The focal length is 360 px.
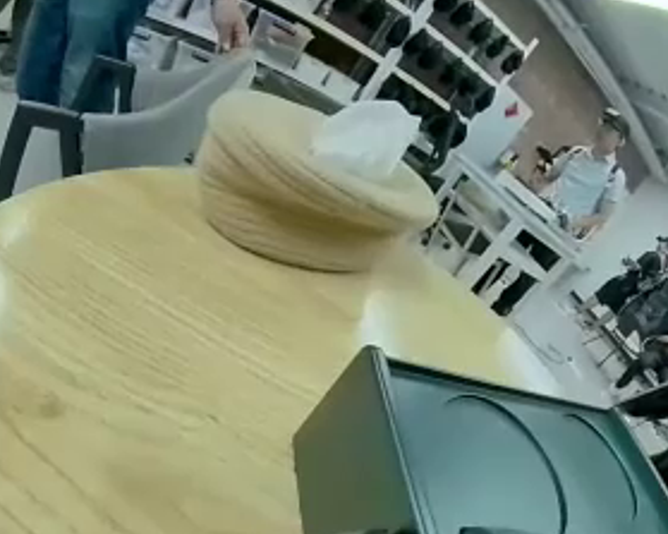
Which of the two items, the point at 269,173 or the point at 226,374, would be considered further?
the point at 269,173

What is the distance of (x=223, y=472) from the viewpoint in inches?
6.31

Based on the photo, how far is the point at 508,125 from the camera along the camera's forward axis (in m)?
3.562

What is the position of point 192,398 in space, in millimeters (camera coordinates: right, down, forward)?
(-79, 67, 187)

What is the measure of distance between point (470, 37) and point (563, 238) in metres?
2.188

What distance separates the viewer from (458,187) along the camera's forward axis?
2.348 m

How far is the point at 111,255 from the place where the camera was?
0.238m

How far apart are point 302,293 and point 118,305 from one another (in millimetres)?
138

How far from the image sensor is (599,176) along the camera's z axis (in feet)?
6.294

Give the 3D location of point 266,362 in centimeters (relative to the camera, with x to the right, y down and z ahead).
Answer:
(-4.4, 6.0, 22.9)

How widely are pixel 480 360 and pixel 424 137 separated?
3515mm

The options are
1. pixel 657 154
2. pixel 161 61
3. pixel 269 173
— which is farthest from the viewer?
pixel 657 154

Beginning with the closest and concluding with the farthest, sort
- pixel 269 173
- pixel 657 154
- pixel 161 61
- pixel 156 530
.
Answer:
pixel 156 530
pixel 269 173
pixel 161 61
pixel 657 154

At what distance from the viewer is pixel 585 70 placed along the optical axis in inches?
147.43

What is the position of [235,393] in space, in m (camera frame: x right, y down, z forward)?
(-0.058, 0.070, 0.201)

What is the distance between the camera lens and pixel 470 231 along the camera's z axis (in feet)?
6.886

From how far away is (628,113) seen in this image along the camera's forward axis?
3.893 metres

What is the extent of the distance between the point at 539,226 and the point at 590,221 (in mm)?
607

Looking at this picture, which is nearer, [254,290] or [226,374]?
[226,374]

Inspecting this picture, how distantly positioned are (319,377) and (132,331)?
11.9 cm

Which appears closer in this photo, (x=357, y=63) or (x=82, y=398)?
(x=82, y=398)

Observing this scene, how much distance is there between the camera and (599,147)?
6.249ft

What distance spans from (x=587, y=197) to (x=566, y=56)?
2.893 m
